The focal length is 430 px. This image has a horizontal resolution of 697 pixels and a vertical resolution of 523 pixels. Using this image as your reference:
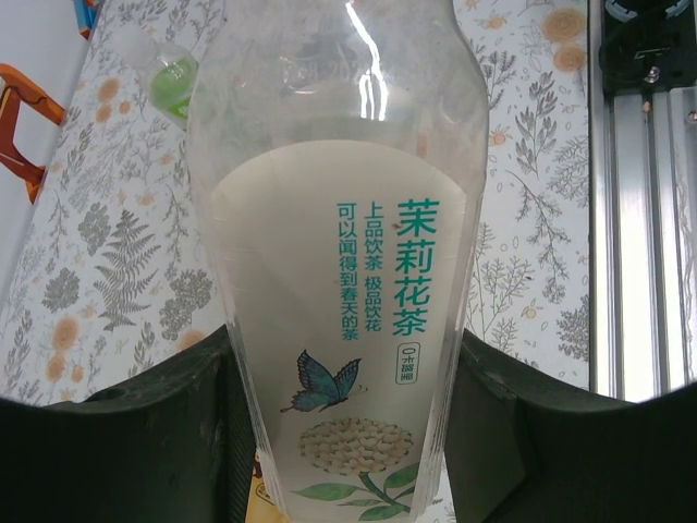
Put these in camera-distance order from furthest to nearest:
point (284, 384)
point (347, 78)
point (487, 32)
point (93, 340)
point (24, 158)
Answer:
point (24, 158) → point (93, 340) → point (487, 32) → point (284, 384) → point (347, 78)

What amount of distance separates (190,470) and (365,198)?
0.193ft

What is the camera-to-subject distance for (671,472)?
4.2cm

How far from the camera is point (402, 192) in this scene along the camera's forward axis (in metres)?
0.069

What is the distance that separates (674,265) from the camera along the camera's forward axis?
13.27 inches

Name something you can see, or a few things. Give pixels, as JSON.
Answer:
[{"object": "clear bottle", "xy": [349, 274]}]

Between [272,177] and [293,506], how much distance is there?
0.344 feet

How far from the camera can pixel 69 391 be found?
500mm

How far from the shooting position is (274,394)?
0.097 m

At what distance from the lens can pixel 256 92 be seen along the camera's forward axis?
72 millimetres

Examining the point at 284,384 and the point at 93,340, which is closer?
the point at 284,384

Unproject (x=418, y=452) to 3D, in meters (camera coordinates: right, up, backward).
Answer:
(0.019, -0.049, -0.110)

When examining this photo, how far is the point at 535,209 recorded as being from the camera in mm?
384

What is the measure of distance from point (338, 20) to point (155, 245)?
0.506 metres

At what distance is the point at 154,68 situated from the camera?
15.75 inches

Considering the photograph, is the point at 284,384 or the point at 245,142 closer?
the point at 245,142

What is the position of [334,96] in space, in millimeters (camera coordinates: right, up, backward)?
(-2, 26, -68)
